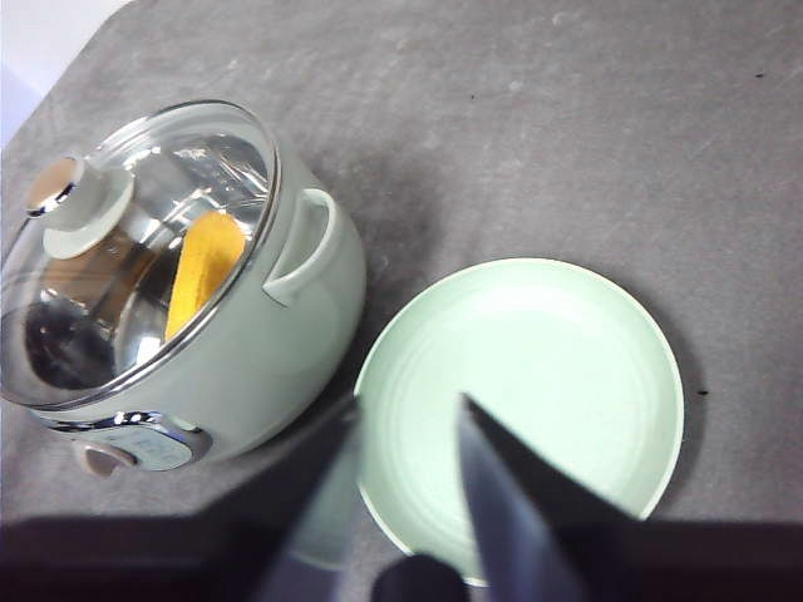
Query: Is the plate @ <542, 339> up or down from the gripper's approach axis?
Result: You'd move down.
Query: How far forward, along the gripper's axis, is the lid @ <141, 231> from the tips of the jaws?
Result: 33.9 centimeters or so.
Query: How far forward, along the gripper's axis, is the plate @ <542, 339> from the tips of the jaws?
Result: 21.7 centimeters or so.
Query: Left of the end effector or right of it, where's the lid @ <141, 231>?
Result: Left, judging by the image.
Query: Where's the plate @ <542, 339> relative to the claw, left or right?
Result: Right!
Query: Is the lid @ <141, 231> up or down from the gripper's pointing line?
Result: It's down in the gripper's frame.
